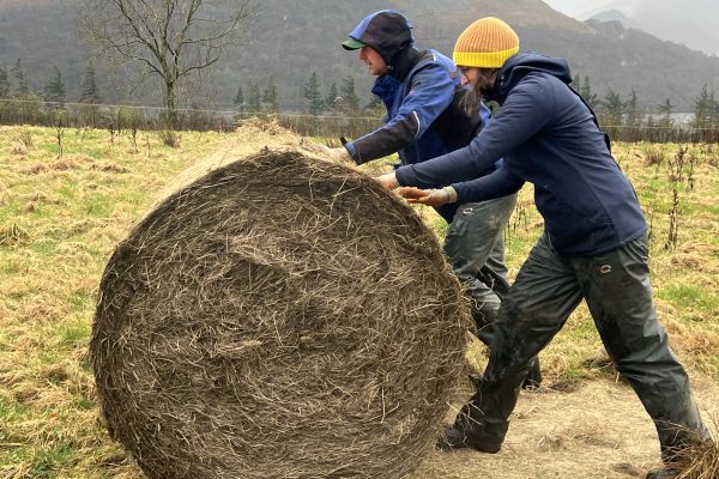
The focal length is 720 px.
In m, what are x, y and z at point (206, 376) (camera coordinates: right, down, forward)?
(-0.70, 0.63, 3.27)

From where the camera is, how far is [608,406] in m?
4.77

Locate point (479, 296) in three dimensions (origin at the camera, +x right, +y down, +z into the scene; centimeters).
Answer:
(77, 36, 455)

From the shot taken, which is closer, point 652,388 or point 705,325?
point 652,388

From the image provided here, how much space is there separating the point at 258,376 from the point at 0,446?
1504mm

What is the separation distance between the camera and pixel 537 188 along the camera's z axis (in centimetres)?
350

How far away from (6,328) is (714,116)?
97.3 ft

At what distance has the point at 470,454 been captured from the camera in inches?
157

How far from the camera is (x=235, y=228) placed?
3.28 meters

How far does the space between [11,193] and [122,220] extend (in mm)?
2148

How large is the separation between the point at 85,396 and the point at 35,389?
0.31 metres

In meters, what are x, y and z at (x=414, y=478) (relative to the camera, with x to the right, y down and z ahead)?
(0.28, 1.23, 3.69)

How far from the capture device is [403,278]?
339 centimetres

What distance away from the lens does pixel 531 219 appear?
1041 cm

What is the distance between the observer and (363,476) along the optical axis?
3.37 m

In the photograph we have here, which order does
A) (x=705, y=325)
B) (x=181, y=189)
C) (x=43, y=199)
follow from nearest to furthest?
1. (x=181, y=189)
2. (x=705, y=325)
3. (x=43, y=199)

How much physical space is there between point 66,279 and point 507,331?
445 centimetres

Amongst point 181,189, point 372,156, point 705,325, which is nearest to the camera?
point 181,189

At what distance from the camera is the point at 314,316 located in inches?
132

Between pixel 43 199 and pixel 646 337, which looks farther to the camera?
pixel 43 199

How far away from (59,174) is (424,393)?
9.73m

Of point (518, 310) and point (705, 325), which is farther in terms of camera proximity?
point (705, 325)

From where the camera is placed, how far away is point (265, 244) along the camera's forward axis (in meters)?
3.30
